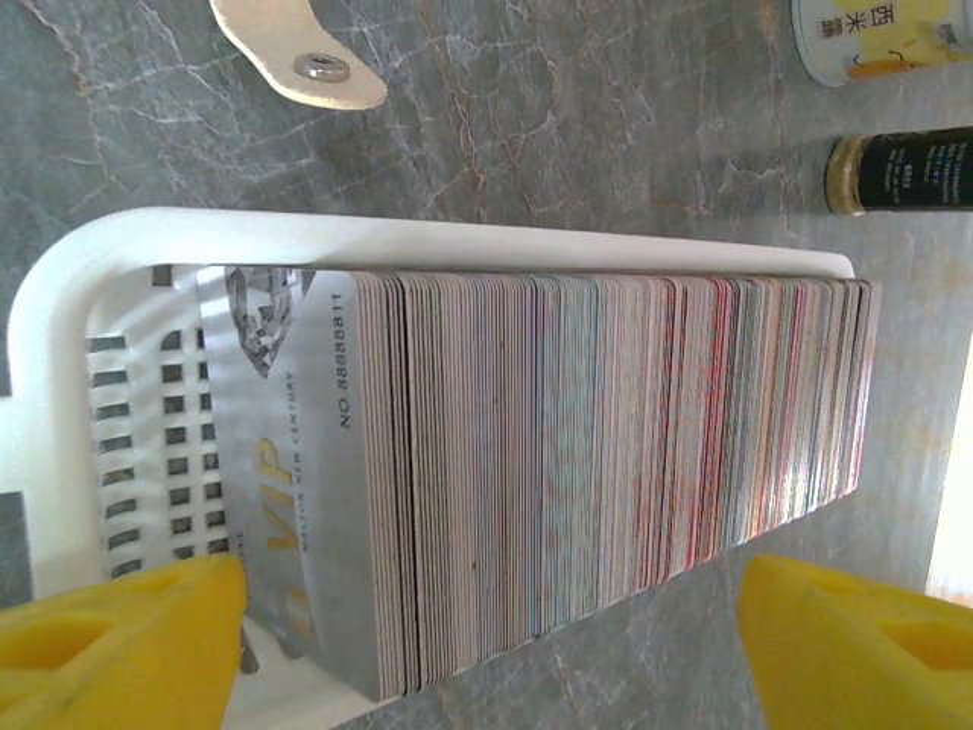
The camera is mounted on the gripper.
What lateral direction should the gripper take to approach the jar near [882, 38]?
Right
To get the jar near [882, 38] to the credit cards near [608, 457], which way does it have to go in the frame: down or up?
Down
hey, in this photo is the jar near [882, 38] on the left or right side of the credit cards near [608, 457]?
Right
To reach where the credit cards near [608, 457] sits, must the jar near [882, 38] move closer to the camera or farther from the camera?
Closer
